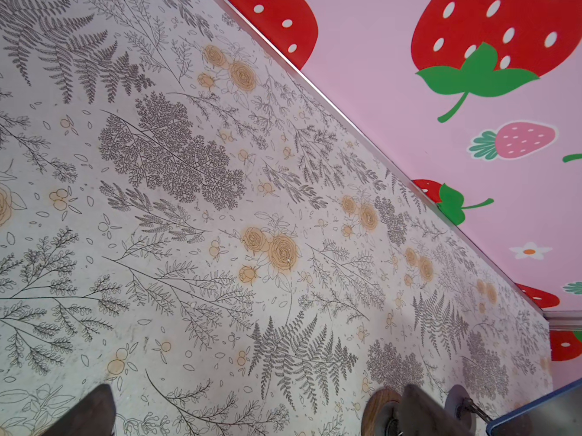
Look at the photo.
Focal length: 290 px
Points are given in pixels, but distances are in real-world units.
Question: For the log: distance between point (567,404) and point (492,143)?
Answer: ~34.2 centimeters

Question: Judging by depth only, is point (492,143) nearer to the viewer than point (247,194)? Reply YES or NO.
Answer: NO

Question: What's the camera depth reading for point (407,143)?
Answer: ~53.4 centimeters

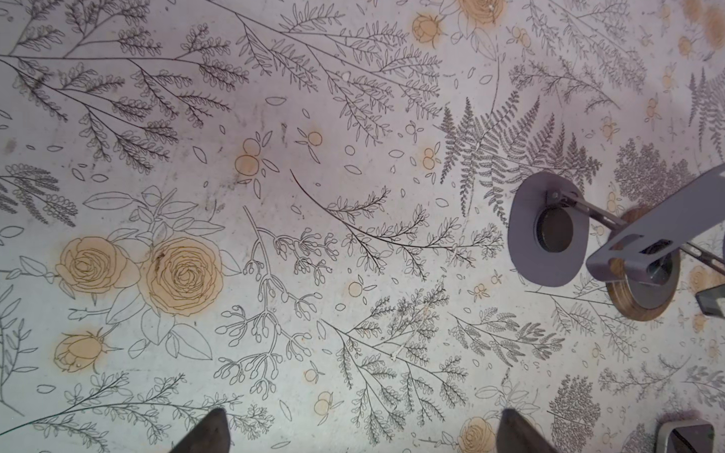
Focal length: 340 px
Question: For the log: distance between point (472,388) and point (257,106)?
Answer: ~22.7 centimeters

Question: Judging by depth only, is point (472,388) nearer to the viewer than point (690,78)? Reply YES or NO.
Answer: YES

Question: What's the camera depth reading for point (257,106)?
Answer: ~19.4 centimeters

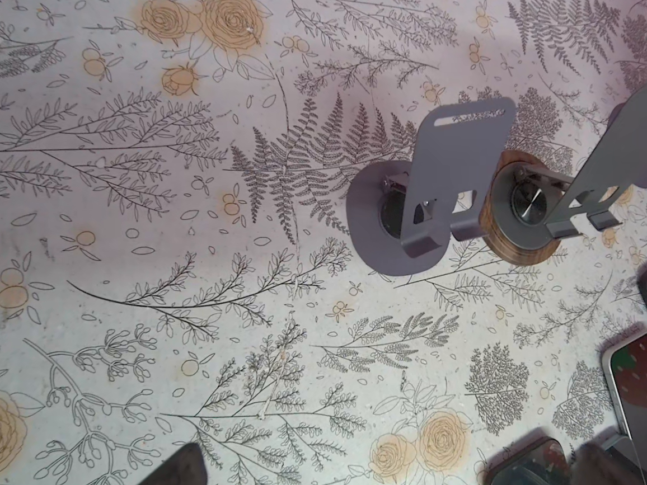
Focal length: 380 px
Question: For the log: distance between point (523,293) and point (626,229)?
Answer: ~14.5 centimeters

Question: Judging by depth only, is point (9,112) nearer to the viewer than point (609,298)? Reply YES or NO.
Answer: YES

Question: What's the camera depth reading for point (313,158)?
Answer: ~27.5 centimeters

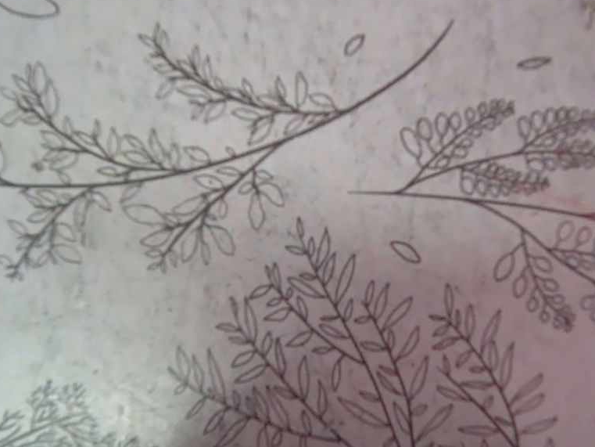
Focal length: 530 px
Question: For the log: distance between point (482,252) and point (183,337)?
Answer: ~5.5 centimeters

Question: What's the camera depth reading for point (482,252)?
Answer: ~8.9 centimeters

